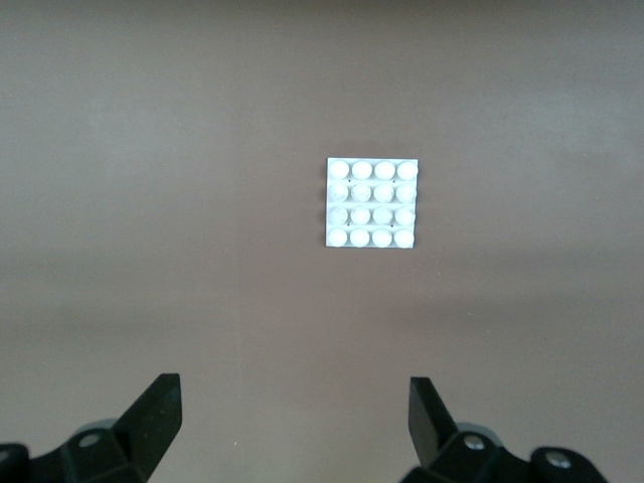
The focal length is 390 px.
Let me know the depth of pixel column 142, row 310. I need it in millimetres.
about 599 millimetres

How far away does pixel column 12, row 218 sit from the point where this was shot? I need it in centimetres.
about 58 centimetres

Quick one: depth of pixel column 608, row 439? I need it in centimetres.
about 62 centimetres

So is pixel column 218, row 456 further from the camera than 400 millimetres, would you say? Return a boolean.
true

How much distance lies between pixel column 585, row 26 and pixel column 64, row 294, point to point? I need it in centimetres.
about 84 centimetres

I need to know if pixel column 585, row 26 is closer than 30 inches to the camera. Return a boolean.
true

